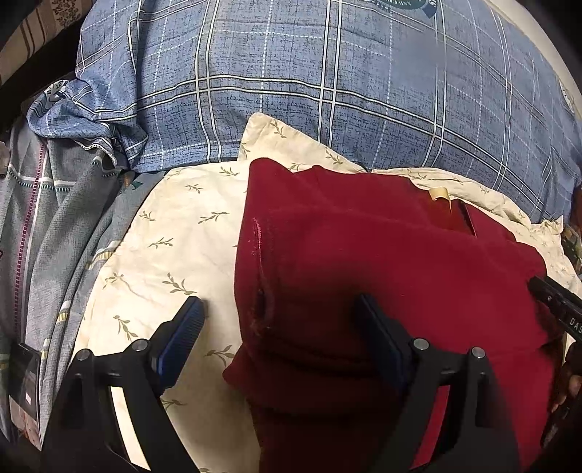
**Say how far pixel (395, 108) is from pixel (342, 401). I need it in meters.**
0.285 m

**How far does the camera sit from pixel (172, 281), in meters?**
0.128 m

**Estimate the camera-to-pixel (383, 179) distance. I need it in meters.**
0.200 m

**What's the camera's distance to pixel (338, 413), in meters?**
0.078 m

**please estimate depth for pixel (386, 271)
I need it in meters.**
0.112 m

